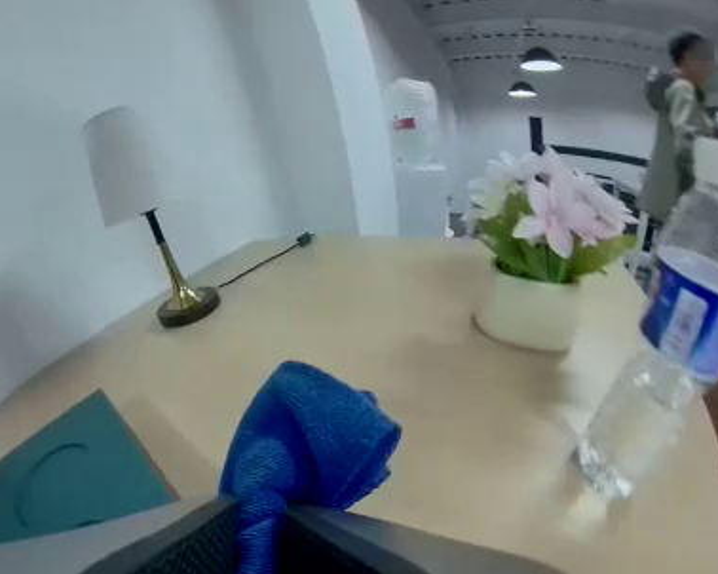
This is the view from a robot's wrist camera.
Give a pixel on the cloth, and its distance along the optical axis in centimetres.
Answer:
<293, 485>, 9 centimeters
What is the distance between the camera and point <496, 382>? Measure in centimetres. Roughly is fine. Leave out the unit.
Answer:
29
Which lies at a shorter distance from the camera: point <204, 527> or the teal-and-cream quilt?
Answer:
Not in view.
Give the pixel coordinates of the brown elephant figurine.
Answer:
Not found.
